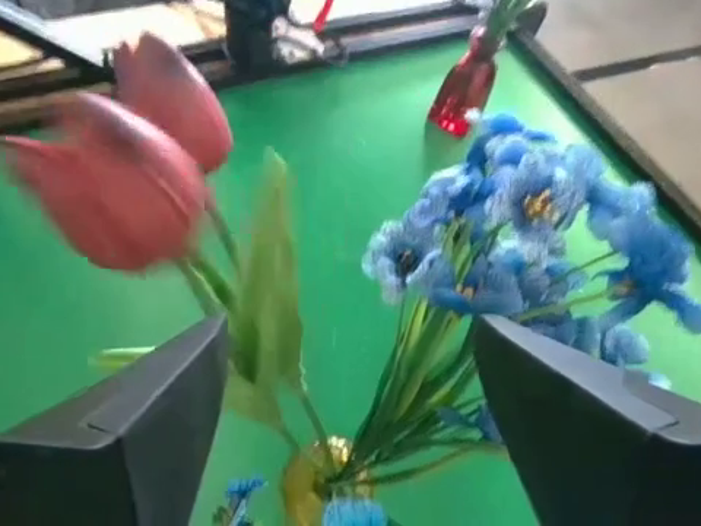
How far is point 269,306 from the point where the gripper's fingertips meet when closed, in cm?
6.8

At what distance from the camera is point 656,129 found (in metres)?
1.953

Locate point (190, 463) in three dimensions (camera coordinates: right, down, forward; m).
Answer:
(-0.028, 0.035, 0.080)

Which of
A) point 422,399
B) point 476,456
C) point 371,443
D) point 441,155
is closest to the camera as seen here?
point 422,399

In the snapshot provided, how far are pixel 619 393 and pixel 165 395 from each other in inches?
2.62

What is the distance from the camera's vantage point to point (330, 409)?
389mm

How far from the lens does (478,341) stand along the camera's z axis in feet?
0.356

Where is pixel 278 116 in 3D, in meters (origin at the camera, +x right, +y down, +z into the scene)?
(-0.086, -0.173, 0.552)

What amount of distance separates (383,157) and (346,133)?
0.052 metres

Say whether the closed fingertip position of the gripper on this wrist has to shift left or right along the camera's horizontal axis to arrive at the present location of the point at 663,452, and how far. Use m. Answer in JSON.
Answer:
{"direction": "right", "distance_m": 0.035}

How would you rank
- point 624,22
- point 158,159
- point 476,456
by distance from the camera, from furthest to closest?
point 624,22, point 476,456, point 158,159

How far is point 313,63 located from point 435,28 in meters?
0.196

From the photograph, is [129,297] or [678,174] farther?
[678,174]

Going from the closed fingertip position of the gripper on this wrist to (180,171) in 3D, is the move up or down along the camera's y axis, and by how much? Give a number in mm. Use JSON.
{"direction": "up", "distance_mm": 41}

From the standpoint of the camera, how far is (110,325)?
0.396 metres

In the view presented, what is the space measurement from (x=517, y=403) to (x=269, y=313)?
0.099 meters

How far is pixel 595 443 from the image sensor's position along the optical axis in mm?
71

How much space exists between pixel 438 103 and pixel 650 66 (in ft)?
7.038

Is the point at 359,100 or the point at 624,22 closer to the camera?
the point at 359,100

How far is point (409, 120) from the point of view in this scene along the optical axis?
1.890 feet

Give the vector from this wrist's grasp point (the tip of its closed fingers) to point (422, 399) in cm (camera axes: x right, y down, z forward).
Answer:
(2.7, 4.0, 9.4)

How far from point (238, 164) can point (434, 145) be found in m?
0.228

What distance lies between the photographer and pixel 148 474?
64 mm

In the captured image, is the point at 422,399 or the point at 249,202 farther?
the point at 249,202

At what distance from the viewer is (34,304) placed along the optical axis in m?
0.394

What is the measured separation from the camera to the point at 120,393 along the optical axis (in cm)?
6.6

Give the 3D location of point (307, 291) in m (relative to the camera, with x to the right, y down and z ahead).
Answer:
(-0.041, 0.026, 0.440)
